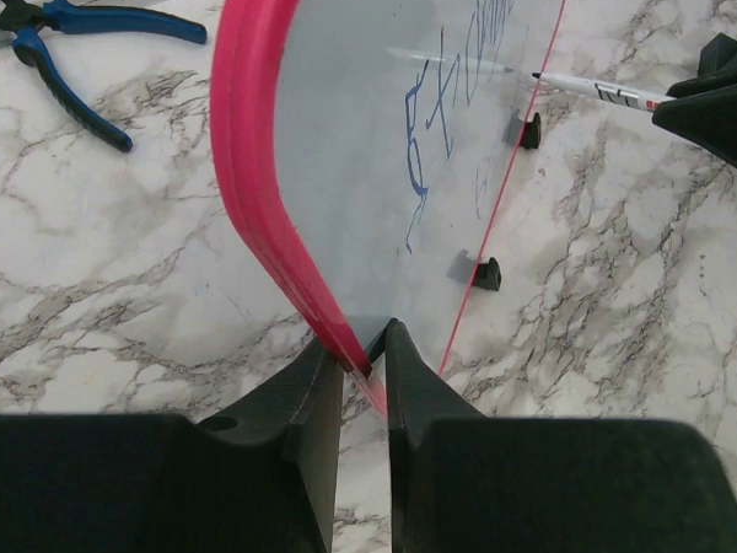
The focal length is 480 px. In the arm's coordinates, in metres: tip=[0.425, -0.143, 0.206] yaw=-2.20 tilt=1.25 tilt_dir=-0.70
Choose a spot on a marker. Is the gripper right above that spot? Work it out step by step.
Marker: at (607, 91)
Going straight down, the gripper lands at: (364, 333)
Error right in the picture ≈ 0.143 m
Error up in the picture ≈ 0.156 m
Picture right, in the arm's axes = (cos(yaw), sin(yaw)) = (cos(-2.20), sin(-2.20)) = (-0.589, -0.808)
Picture up, in the arm's axes = (-sin(yaw), cos(yaw)) = (0.808, -0.589)
Move = error right × picture right + error up × picture up = 0.143 × (-0.589, -0.808) + 0.156 × (0.808, -0.589) = (0.042, -0.207) m
New position = tip + move = (0.425, -0.143) + (0.042, -0.207) = (0.467, -0.350) m
Distance to move = √(0.042² + (-0.207)²) = 0.211 m
Lined up (within 0.02 m)? 0.211 ≥ 0.02, so no
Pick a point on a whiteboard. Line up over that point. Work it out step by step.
Whiteboard: at (397, 106)
Going straight down, the gripper lands at: (364, 333)
Error right in the picture ≈ -0.001 m
Error up in the picture ≈ 0.041 m
Picture right, in the arm's axes = (cos(yaw), sin(yaw)) = (cos(-2.20), sin(-2.20)) = (-0.589, -0.808)
Picture up, in the arm's axes = (-sin(yaw), cos(yaw)) = (0.808, -0.589)
Move = error right × picture right + error up × picture up = -0.001 × (-0.589, -0.808) + 0.041 × (0.808, -0.589) = (0.034, -0.023) m
New position = tip + move = (0.425, -0.143) + (0.034, -0.023) = (0.459, -0.166) m
Distance to move = √(0.034² + (-0.023)²) = 0.041 m
Lined up already (within 0.02 m)? 0.041 ≥ 0.02, so no
